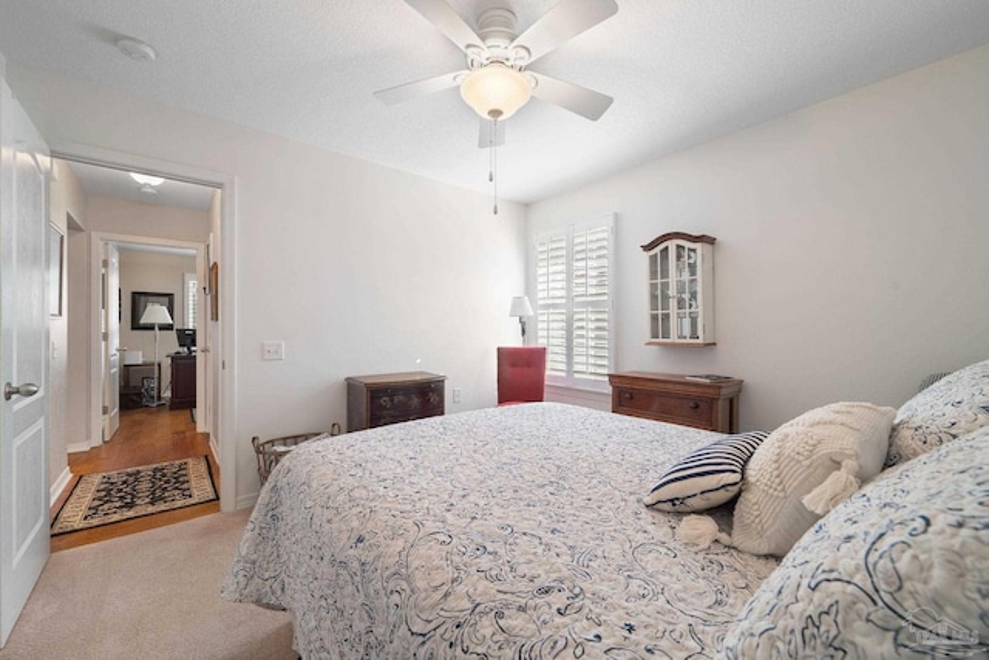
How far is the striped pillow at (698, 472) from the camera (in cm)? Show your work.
Opposite edges: (646, 495), (767, 436)
Real size ≈ 33.0 cm
Size in the image = sqrt((767 - 646)^2 + (495 - 436)^2) = 135 px
Focal length ≈ 420 px
Distance = focal length * real size / size in the image = 420 * 33.0 / 135 = 102.7 cm
